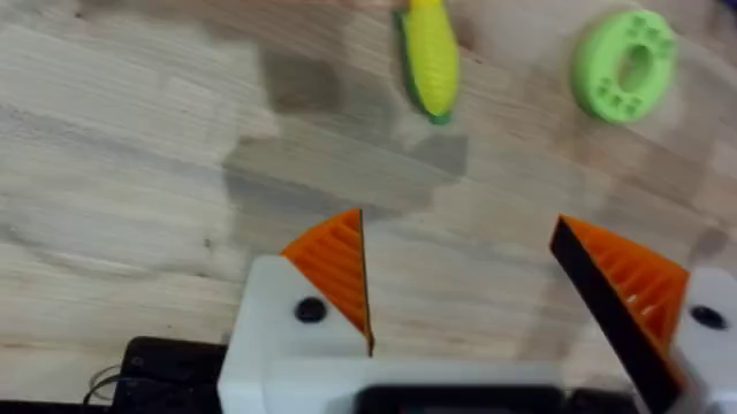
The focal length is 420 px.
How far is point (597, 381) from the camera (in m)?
0.529
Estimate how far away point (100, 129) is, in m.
0.267
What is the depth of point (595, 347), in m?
0.502
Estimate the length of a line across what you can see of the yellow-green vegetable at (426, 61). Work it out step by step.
True span ≈ 4.4 cm
Edge pixels: (401, 66), (458, 57)
Span in the image = √((458 − 401)² + (66 − 57)²) = 58 px
